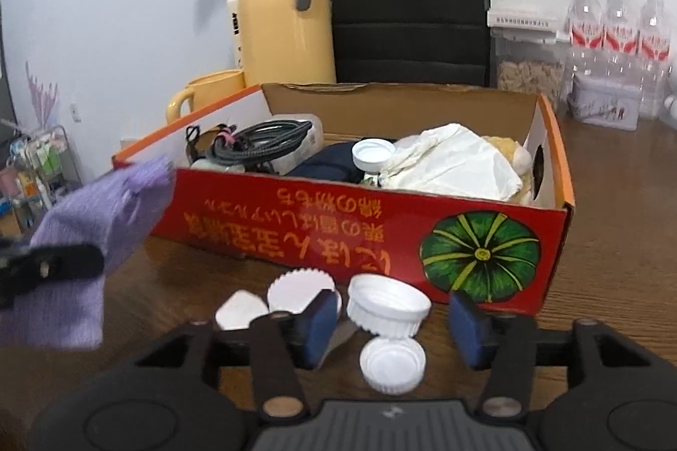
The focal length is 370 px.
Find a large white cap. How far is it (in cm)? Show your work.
Pixel: (386, 306)
Endpoints: (348, 294), (423, 319)
Size in pixels = √((423 − 348)² + (319 − 294)²) = 79 px
True size ≈ 3.4 cm
Distance = focal length × true size / size in pixels = 370 × 3.4 / 79 = 15.9 cm
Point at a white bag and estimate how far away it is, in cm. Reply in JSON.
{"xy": [447, 159], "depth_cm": 22.2}
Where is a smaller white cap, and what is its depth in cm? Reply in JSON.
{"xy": [394, 365], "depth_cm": 15.4}
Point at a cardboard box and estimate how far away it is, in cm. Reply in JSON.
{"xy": [497, 252], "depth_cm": 17.1}
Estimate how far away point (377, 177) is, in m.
0.257
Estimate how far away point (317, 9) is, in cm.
45.6
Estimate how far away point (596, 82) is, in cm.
46.2
